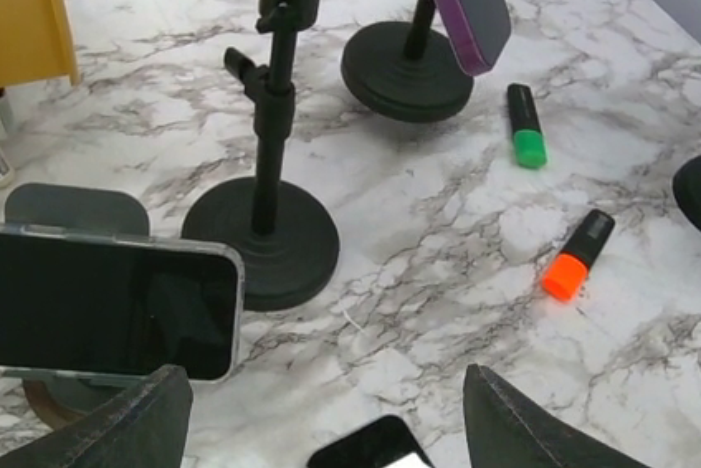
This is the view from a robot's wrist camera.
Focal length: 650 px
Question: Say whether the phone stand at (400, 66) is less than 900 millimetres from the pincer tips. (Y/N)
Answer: Y

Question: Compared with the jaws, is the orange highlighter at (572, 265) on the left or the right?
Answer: right

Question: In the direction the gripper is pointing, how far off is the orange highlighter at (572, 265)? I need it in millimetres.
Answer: 259

